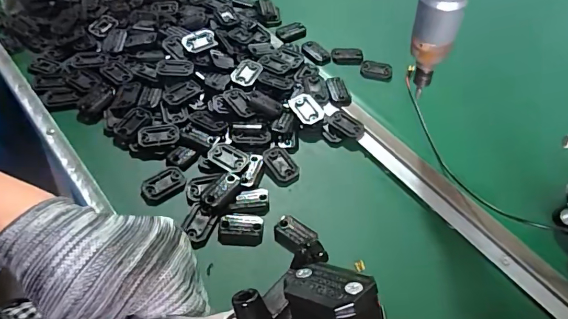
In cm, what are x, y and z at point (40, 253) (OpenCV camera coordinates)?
(-13.1, 5.1, 23.7)

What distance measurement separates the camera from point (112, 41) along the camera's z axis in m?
0.555

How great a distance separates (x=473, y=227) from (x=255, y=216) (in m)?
0.219

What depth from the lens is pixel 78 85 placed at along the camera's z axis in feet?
1.652

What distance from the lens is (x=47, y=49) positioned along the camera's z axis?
552mm

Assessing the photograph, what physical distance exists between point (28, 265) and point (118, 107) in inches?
10.77

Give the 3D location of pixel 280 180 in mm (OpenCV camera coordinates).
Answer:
(-3, 22, 439)

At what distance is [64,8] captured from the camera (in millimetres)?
571

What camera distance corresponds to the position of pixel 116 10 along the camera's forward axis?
0.584 m

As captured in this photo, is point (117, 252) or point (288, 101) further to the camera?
point (288, 101)

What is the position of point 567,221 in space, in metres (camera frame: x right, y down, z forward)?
(0.263, 0.057, 0.370)

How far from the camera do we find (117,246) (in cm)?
24.6

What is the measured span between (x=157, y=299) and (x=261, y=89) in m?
0.309

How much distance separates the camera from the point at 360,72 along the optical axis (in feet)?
1.782

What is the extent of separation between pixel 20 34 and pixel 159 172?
0.965 feet

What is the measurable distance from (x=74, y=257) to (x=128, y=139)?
9.59 inches

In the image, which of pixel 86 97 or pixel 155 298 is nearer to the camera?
pixel 155 298

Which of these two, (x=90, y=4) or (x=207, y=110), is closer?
(x=207, y=110)

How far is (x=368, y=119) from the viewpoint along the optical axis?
0.484 m

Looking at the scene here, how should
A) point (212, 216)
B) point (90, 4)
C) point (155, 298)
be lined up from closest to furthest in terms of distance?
point (155, 298) → point (212, 216) → point (90, 4)

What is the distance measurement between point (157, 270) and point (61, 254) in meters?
0.052

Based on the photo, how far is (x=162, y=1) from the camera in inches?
23.75

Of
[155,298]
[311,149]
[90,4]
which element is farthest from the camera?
[90,4]
